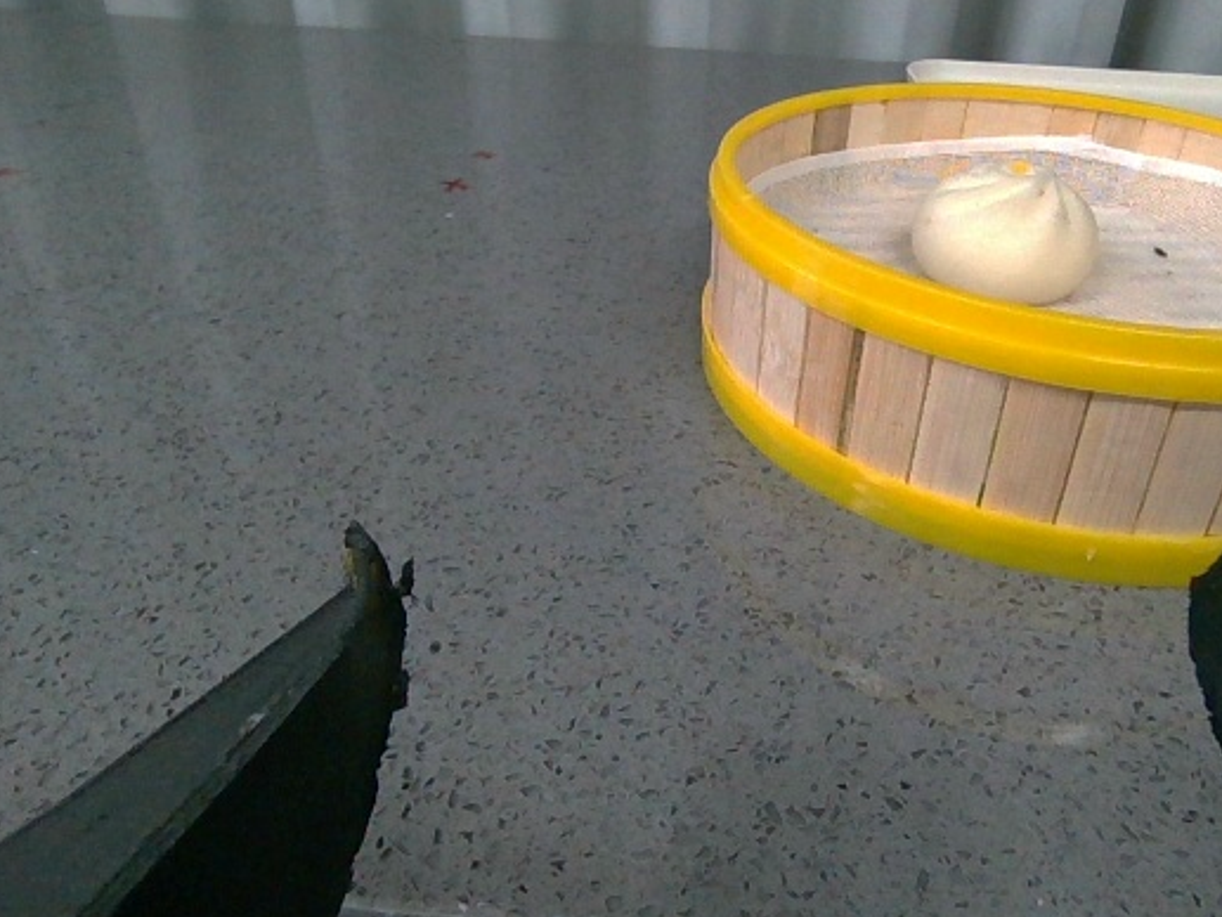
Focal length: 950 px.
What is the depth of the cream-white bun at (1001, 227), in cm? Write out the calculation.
Physical span ≈ 5.6 cm
Edge pixels: (919, 207), (1098, 252)
Span in pixels = √((1098 − 919)² + (252 − 207)²) = 185 px
Depth = focal length × physical span ÷ span in pixels = 950 × 5.6 ÷ 185 = 28.8 cm
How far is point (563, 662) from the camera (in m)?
0.197
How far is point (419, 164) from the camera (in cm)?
46.6
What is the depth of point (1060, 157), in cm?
38.1
